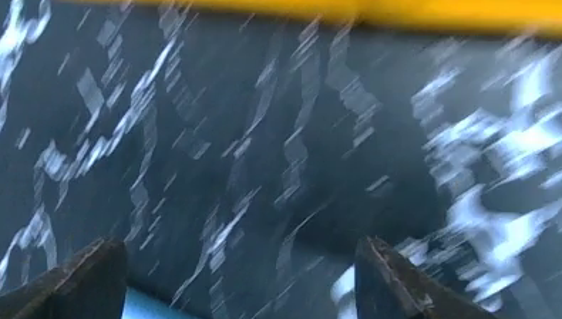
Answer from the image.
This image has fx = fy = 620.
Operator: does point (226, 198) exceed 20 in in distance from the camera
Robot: No.
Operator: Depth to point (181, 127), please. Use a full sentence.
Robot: Point (181, 127) is at a depth of 10 in.
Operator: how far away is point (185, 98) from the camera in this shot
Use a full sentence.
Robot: Point (185, 98) sits 10 in from the camera.
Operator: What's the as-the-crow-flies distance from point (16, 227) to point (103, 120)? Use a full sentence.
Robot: Going straight from point (16, 227) to point (103, 120) covers 3 in.
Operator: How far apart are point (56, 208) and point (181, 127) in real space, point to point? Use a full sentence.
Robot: The actual distance between point (56, 208) and point (181, 127) is close to 3 in.
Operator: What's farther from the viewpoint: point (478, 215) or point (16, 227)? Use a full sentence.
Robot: Measured from the camera, the farther of point (478, 215) and point (16, 227) is point (16, 227).
